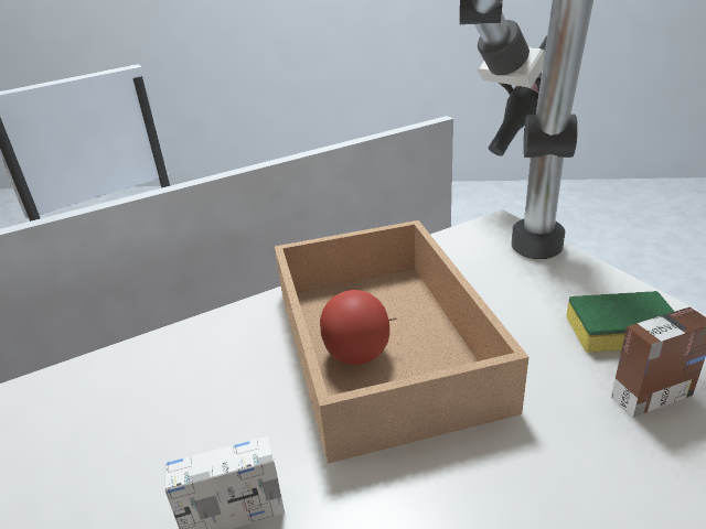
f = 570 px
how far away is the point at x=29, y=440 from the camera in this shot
roughly 23.1 inches
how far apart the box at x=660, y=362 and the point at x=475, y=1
roughly 21.9 inches
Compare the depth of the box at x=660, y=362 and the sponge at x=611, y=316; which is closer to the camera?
the box
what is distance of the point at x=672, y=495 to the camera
roughly 19.0 inches
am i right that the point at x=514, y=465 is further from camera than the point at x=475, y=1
no
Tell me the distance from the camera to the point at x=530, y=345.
roughly 25.9 inches
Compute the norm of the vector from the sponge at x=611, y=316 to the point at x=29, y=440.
roughly 25.2 inches
